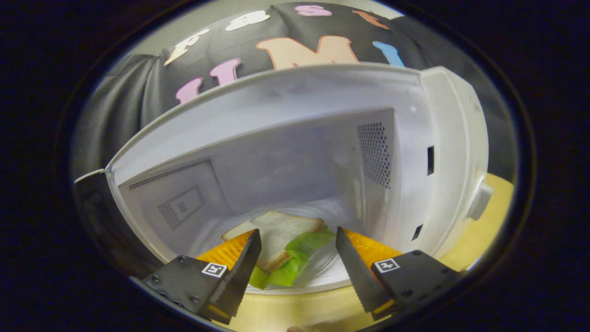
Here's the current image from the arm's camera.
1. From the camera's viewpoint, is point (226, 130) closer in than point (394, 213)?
yes
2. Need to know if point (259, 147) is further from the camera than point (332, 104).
yes
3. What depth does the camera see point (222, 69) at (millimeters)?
354
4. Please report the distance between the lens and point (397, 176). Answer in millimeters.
81
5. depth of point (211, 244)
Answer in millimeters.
201
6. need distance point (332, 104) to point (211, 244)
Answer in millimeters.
288
